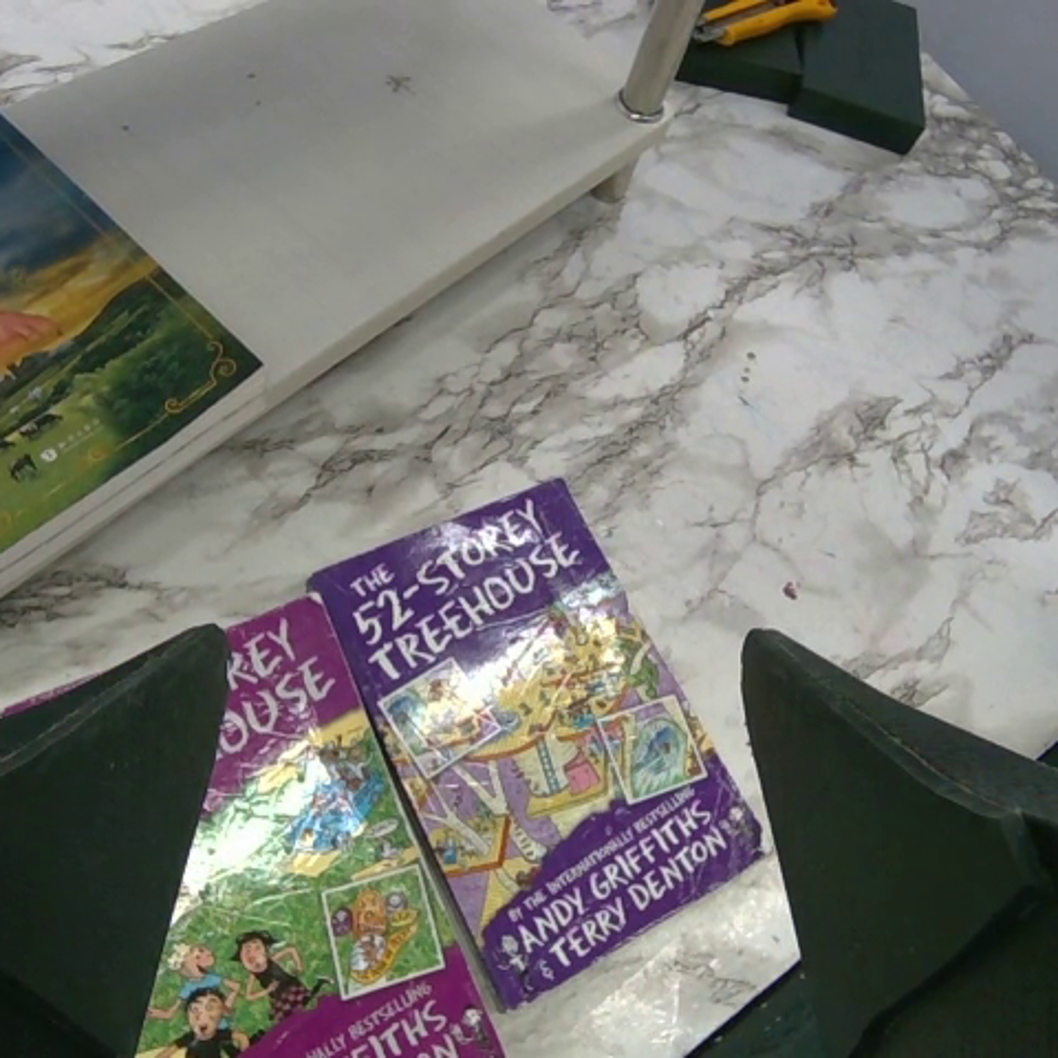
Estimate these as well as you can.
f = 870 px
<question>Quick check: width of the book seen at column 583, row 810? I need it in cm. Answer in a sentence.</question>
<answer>The book seen at column 583, row 810 has a width of 12.7 cm.</answer>
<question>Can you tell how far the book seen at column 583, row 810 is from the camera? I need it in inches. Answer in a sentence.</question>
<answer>From the lens, the book seen at column 583, row 810 is about 14.3 in away.</answer>
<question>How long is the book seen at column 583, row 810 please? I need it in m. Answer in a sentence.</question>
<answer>The longest side of the book seen at column 583, row 810 is approximately 0.195 m.</answer>
